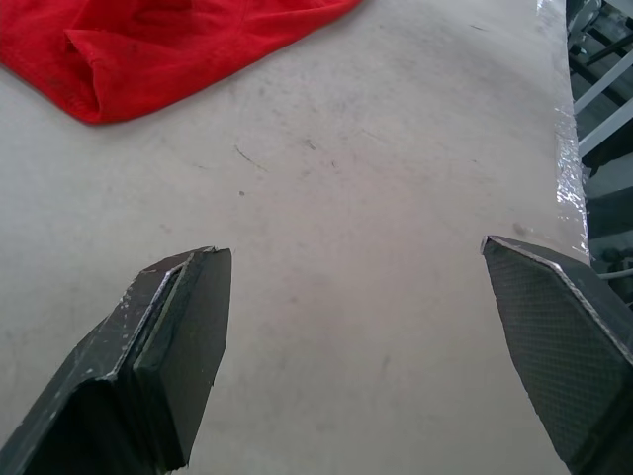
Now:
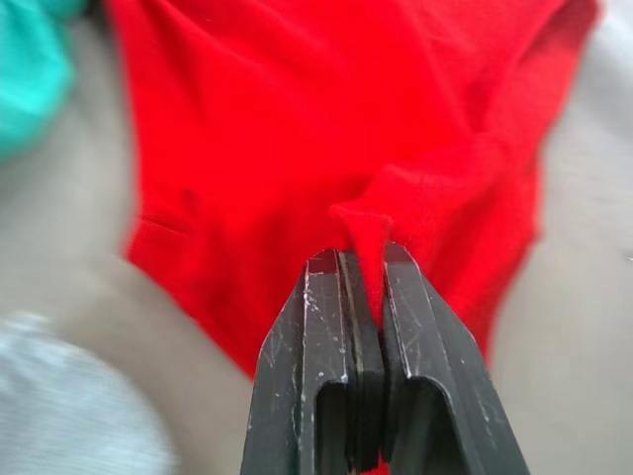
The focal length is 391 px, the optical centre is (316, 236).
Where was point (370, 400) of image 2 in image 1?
on the gripper
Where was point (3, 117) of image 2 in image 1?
out of view
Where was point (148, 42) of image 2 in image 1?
out of view
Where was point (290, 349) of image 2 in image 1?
on the gripper
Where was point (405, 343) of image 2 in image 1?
moved
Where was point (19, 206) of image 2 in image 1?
out of view
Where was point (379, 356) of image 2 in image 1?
on the gripper
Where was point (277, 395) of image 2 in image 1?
on the gripper
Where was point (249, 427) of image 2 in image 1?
on the gripper
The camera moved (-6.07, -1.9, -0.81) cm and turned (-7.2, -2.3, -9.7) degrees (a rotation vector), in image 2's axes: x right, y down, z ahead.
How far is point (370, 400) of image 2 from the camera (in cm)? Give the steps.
Match in image 1: it moves with the camera, so can't triangulate
Depth by eye ≈ 5.9 cm
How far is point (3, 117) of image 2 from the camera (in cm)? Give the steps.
Match in image 1: out of view, so can't triangulate
Depth by eye ≈ 11.2 cm
